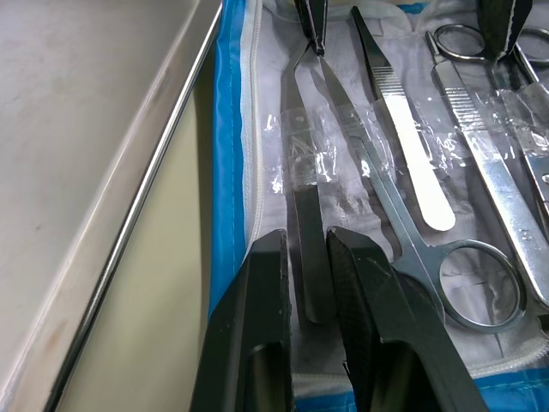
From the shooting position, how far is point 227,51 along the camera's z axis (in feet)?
0.461

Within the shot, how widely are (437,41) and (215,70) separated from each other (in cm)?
9.6

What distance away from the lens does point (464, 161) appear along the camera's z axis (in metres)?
0.114

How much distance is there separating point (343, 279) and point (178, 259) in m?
0.054

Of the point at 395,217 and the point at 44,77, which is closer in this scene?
the point at 395,217

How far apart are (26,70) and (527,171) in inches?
8.60

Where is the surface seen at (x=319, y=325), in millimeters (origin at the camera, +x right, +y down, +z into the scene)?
(12, 33, 92)

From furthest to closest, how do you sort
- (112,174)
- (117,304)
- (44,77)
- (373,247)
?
(44,77), (112,174), (117,304), (373,247)

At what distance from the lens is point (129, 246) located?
0.352 ft

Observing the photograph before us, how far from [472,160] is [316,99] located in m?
0.060

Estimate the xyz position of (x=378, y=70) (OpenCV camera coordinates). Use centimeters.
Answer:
(4.2, -5.5, 13.6)

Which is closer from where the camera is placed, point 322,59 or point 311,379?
point 311,379

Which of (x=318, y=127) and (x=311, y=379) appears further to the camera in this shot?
(x=318, y=127)

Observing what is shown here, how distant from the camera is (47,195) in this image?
0.409ft

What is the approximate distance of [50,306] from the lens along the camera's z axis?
103mm

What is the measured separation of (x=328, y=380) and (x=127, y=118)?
12.2 centimetres

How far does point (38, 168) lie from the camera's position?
0.433 feet

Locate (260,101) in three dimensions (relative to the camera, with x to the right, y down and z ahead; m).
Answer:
(-0.006, -0.040, 0.131)

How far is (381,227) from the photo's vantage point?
0.347ft

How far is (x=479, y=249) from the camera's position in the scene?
0.099 metres

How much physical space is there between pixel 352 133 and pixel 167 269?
0.259 ft

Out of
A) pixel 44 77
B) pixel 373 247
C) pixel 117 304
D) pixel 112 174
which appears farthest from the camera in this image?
pixel 44 77

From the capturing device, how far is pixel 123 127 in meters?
0.137
